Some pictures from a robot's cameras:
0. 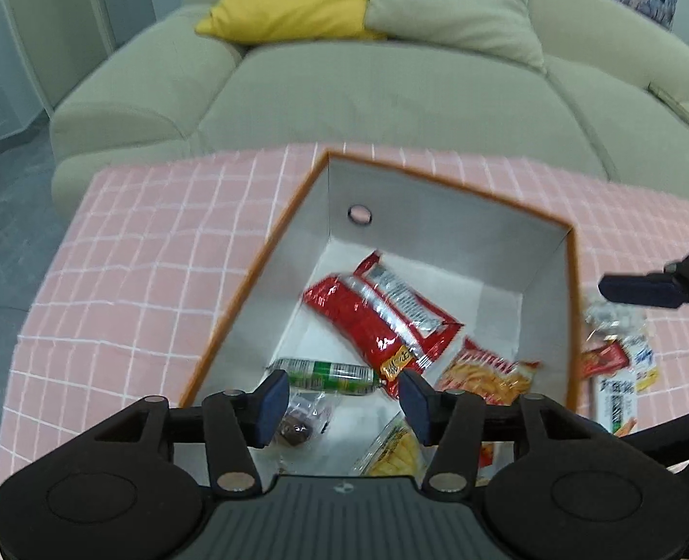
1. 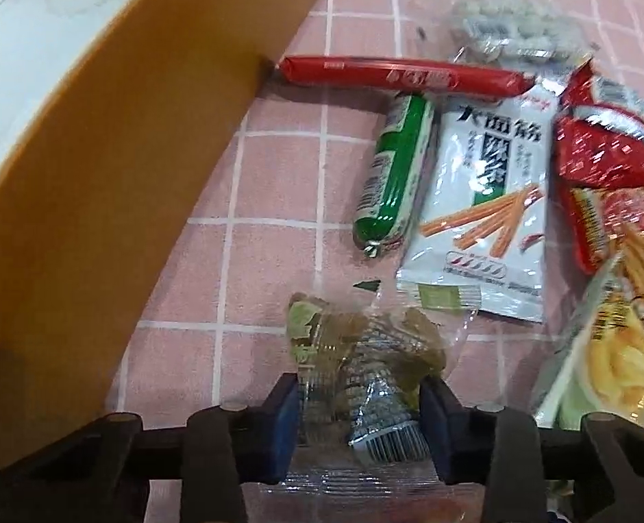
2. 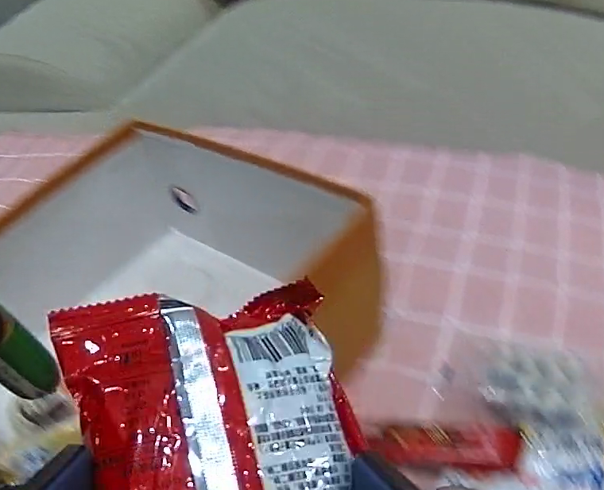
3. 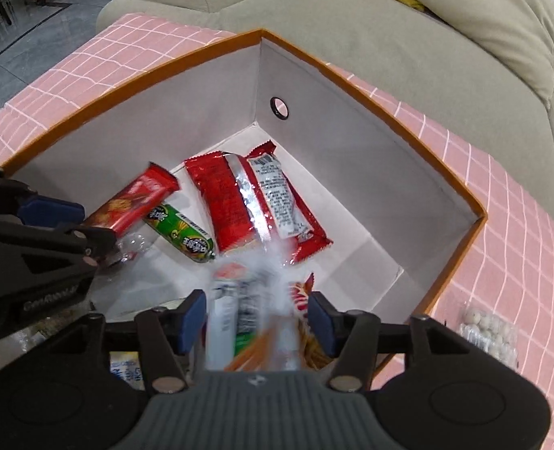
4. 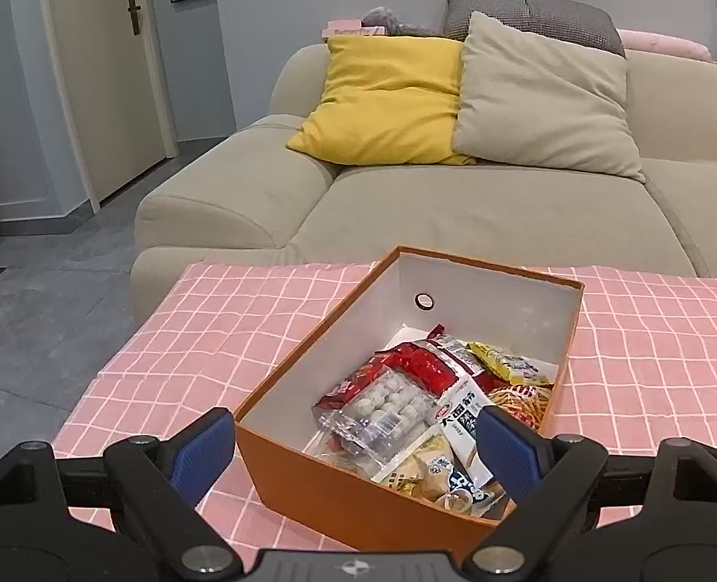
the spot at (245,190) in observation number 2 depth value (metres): 0.399
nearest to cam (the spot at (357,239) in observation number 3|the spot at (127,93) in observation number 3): spot at (127,93) in observation number 3
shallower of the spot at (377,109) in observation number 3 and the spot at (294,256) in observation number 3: spot at (377,109) in observation number 3
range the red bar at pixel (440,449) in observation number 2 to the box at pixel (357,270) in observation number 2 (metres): 0.108
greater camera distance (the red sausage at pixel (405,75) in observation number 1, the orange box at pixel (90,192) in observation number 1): red sausage
